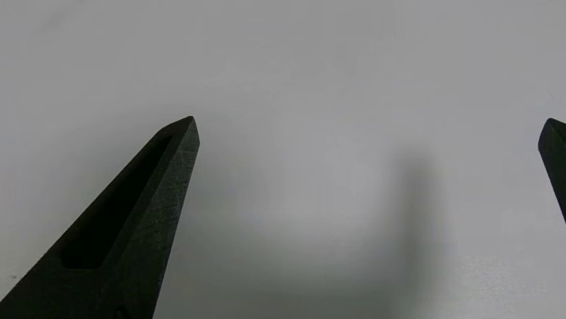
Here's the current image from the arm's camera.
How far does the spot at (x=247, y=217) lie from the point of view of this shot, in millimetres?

177 mm

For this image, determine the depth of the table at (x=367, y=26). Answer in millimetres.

207 mm

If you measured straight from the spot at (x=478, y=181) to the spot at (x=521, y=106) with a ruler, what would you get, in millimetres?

44 mm

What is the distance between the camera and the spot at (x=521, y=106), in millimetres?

194 mm

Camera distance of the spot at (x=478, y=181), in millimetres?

182 mm

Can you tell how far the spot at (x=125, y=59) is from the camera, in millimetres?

199 mm

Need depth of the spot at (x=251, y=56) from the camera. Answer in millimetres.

201 mm

